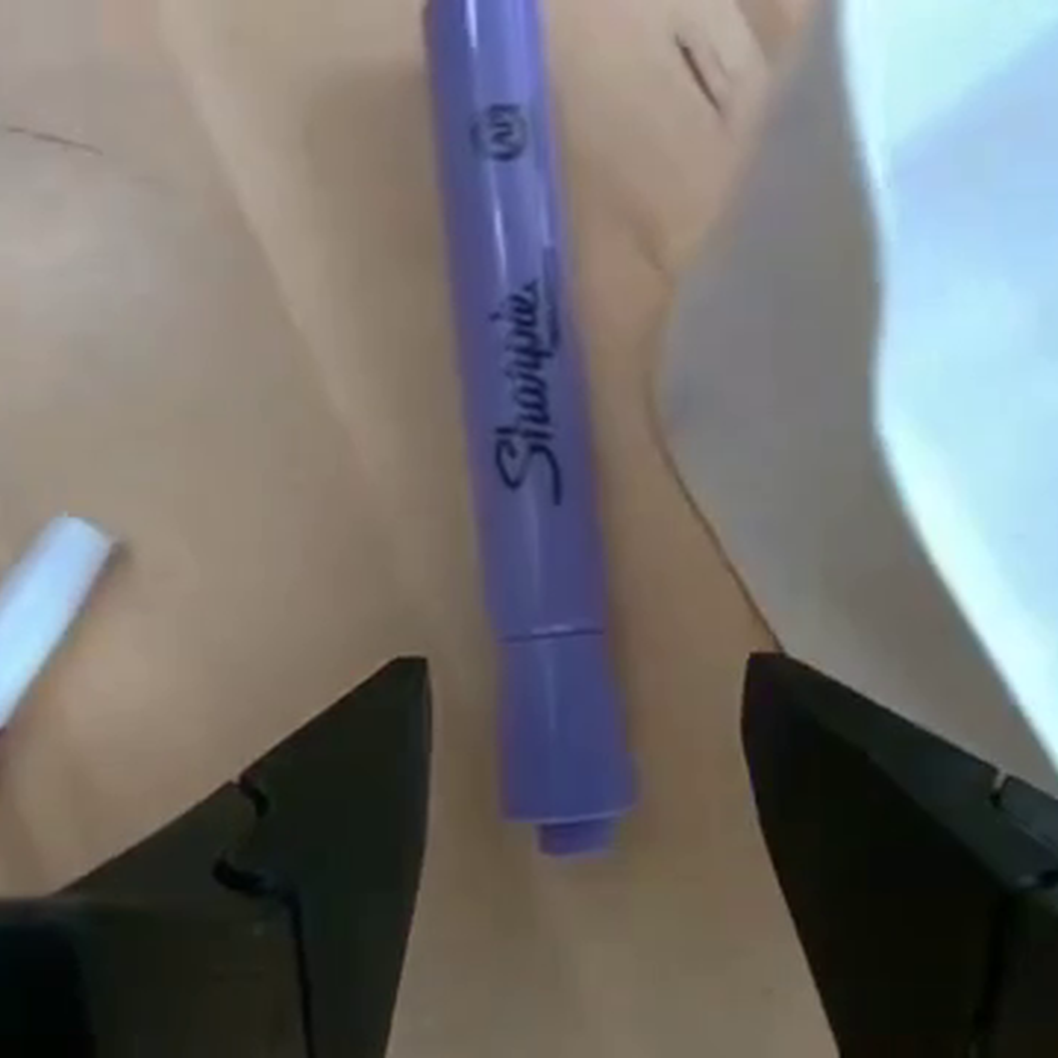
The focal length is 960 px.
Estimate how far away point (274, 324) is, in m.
0.140
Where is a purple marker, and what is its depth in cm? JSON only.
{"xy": [527, 415], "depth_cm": 12.8}
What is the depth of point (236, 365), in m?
0.138
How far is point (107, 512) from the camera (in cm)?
13.3
